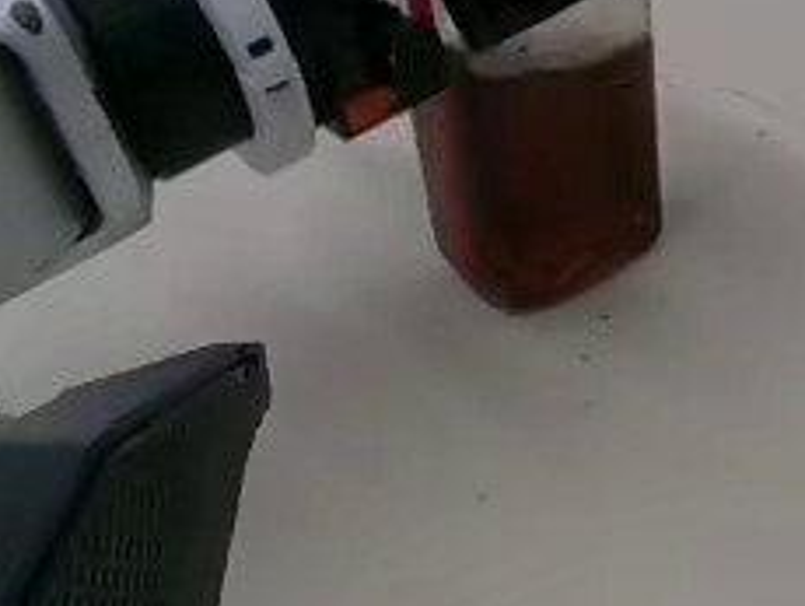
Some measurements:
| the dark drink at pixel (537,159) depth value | 34.7 cm |
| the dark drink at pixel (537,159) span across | 6.2 cm |
